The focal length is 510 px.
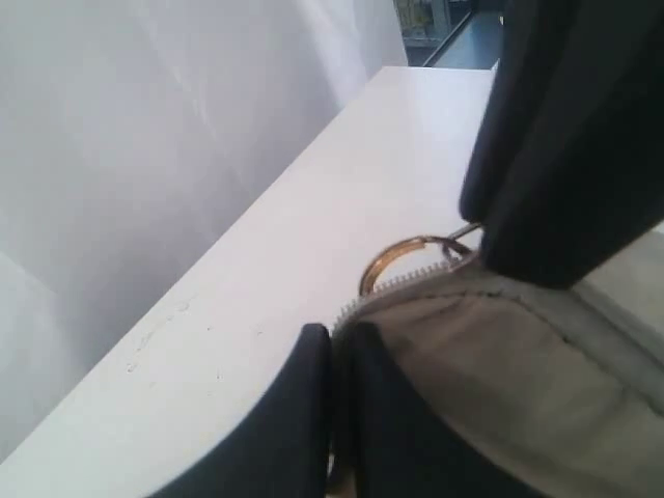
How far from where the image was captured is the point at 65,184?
46.0cm

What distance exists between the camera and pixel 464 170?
520 millimetres

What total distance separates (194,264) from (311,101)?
10.09 inches

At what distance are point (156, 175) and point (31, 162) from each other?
0.116 meters

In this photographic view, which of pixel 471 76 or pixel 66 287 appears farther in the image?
pixel 471 76

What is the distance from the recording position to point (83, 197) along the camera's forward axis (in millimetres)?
476

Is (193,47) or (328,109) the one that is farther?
(328,109)

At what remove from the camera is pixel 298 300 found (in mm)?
468

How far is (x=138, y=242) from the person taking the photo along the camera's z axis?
1.740 feet

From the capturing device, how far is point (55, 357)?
0.500 metres

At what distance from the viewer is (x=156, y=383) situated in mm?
456

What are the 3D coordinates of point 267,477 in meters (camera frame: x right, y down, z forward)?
(-0.008, 0.031, 0.063)

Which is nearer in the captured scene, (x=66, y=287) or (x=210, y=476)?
(x=210, y=476)

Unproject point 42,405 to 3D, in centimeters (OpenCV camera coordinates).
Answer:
(-28.1, 17.4, 50.2)

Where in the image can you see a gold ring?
(399,265)

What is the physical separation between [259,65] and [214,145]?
0.350ft

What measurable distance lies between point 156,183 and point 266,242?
0.128 metres

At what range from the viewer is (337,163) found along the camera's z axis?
61.2cm
